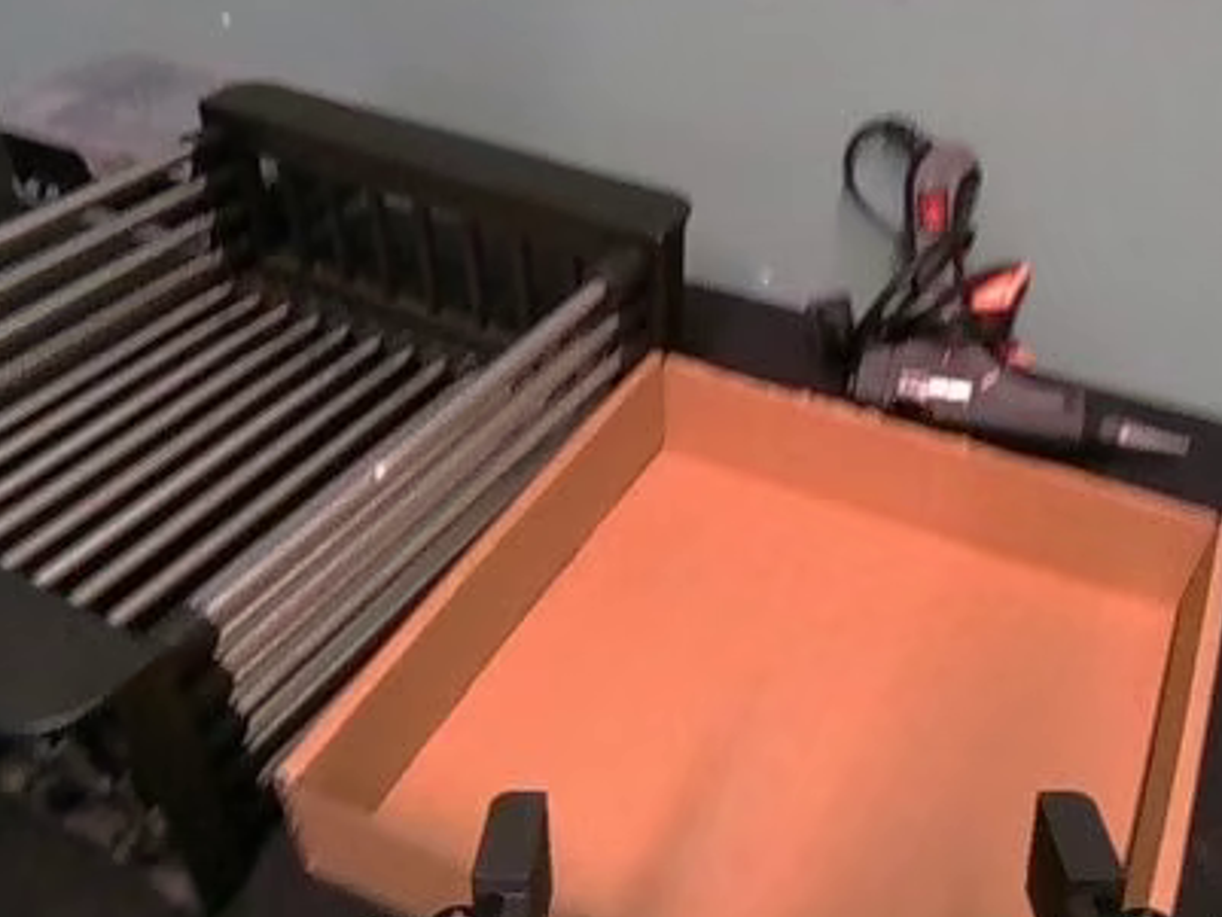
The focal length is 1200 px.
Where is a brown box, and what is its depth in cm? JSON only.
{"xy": [787, 641], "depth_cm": 37.3}
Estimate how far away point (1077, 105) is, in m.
0.426
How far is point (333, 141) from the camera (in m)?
0.445
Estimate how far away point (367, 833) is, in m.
0.280
